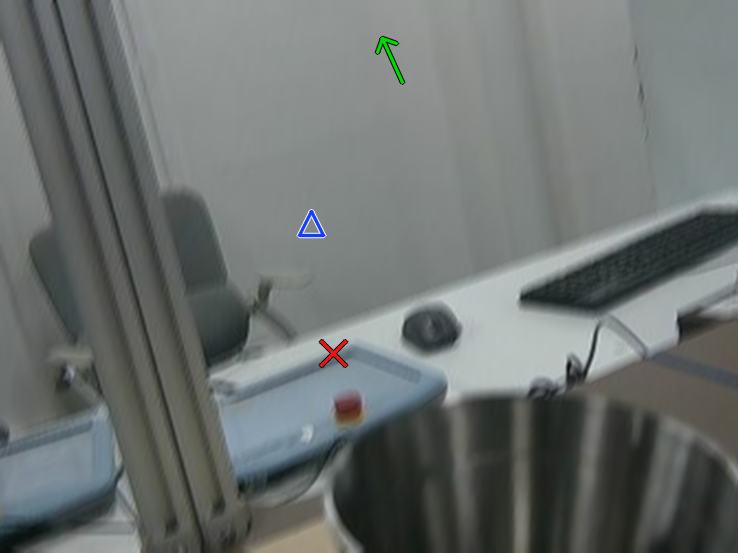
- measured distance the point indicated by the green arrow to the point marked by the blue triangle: 1.8 ft
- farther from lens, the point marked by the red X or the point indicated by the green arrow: the point indicated by the green arrow
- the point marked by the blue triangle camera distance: 9.2 ft
